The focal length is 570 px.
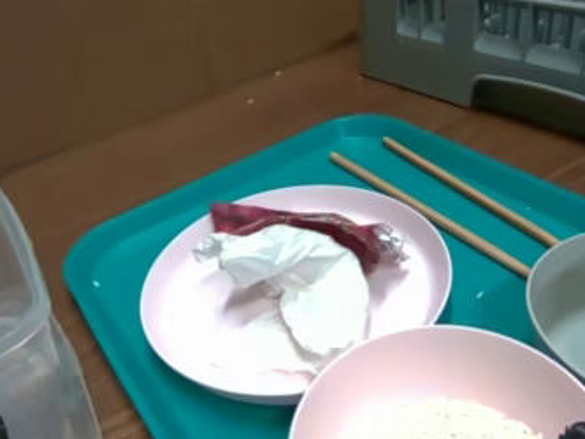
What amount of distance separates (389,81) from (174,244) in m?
0.338

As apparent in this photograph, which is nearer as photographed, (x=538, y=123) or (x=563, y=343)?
(x=563, y=343)

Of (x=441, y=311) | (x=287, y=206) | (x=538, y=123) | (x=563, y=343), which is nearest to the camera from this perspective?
(x=563, y=343)

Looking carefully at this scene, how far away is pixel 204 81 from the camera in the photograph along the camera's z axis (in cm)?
65.1

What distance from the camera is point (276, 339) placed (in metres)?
0.320

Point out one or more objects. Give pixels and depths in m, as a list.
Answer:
- tray (120, 278): 0.395 m
- round bowl (331, 387): 0.250 m

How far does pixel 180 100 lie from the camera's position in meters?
0.642

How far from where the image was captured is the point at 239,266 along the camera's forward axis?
0.990ft

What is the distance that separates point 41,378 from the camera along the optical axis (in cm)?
22.2

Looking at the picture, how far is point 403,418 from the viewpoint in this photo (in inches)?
10.07

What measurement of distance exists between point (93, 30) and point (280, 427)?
0.447 m

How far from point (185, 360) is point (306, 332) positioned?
6.7 centimetres

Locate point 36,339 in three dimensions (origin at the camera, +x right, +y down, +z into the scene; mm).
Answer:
(-98, 46, 214)

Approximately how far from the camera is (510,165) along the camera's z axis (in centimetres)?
41.8

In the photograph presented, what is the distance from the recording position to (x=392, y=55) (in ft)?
1.953

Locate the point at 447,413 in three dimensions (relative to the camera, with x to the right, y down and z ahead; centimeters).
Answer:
(6.9, 8.7, 25.3)

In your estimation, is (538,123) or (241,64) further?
(241,64)

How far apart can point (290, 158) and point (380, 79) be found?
19.1 centimetres
